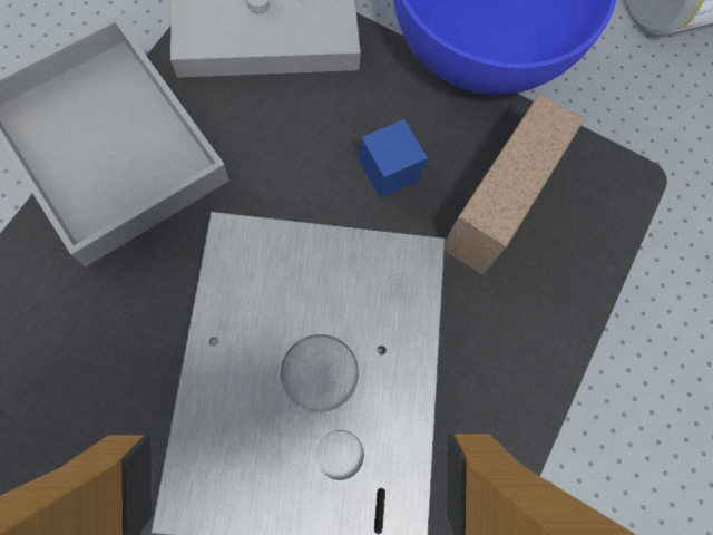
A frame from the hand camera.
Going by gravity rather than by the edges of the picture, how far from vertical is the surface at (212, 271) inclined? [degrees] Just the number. 90
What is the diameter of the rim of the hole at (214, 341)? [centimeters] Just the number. 0.5
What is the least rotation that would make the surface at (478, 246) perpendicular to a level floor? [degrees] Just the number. 0
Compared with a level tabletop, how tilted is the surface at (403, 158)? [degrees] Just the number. 0
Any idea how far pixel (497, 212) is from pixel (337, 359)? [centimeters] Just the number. 11.6
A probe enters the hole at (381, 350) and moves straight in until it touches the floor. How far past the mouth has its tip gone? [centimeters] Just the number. 1.0
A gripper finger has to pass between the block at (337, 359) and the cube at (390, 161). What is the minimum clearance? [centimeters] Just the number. 3.4
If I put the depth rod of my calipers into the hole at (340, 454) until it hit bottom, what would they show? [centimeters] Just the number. 0.8
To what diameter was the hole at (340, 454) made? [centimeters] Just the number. 2.4
